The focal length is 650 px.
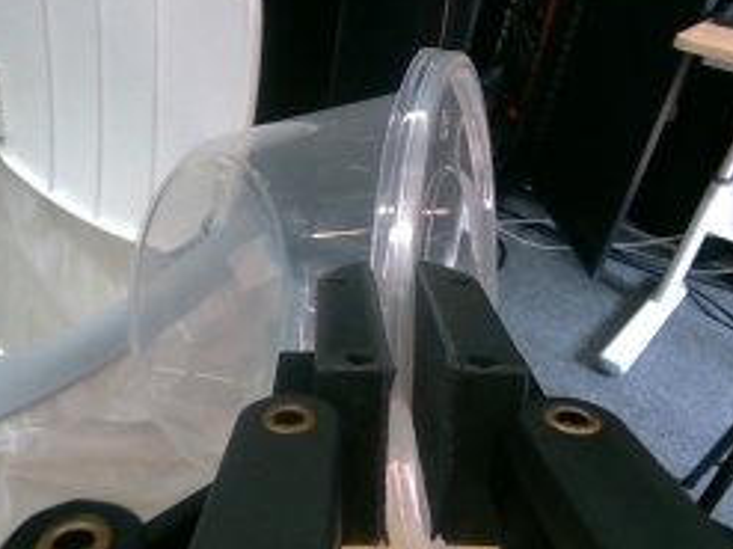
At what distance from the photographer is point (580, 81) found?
1.781 m

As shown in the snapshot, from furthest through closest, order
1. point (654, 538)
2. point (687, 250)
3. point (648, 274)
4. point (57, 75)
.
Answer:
point (648, 274)
point (687, 250)
point (57, 75)
point (654, 538)

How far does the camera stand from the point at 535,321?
66.01 inches

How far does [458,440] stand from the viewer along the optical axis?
7.9cm

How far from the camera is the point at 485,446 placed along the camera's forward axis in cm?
7.9

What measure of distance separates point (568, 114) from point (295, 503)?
194.2 cm

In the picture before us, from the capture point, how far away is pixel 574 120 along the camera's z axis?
1811 mm

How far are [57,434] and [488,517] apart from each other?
150mm

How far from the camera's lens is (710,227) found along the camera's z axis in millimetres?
1633

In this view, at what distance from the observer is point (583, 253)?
68.13 inches

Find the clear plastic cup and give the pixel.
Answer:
(295, 232)

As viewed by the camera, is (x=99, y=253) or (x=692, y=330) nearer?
(x=99, y=253)

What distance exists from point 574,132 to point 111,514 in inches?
74.50

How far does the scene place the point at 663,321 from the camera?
1734mm

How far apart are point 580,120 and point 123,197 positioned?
1696 millimetres

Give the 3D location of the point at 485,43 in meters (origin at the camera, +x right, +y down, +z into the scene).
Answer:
(0.340, -0.669, 1.901)

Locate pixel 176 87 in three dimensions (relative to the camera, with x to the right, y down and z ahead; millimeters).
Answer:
(-72, -71, 242)

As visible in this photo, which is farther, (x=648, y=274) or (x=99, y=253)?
(x=648, y=274)
